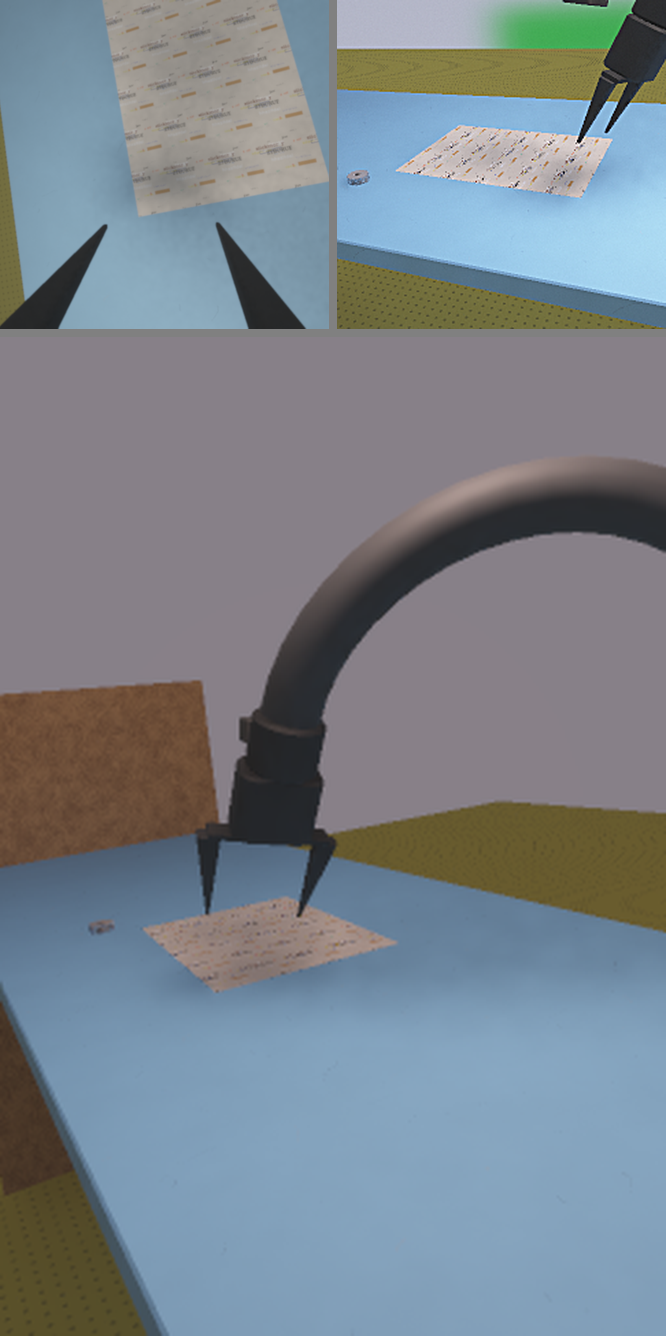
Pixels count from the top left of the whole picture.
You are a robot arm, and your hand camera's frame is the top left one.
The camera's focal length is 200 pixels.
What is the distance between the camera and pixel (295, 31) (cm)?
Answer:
Its depth is about 21.1 cm.
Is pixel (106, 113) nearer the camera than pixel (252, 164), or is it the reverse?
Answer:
I'd say pixel (252, 164).
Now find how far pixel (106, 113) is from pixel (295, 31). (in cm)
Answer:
I'd say 24.2 cm.
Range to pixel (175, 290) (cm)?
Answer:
21.8 cm or so.
